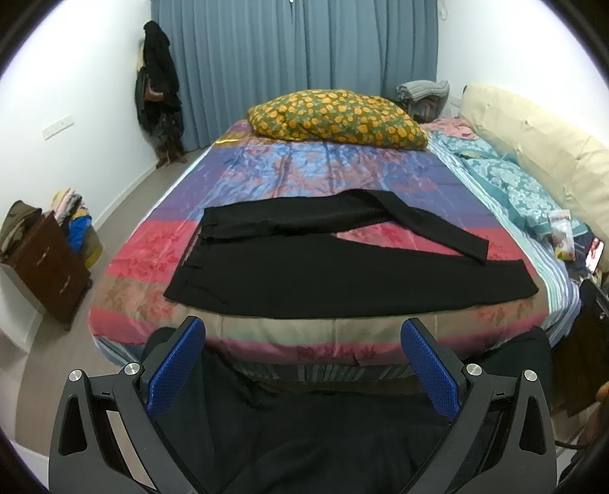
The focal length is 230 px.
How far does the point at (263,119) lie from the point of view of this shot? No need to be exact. 1166 millimetres.
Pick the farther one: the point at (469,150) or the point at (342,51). The point at (342,51).
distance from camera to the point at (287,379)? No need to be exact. 454 millimetres.
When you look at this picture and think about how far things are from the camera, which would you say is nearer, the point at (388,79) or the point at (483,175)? The point at (483,175).
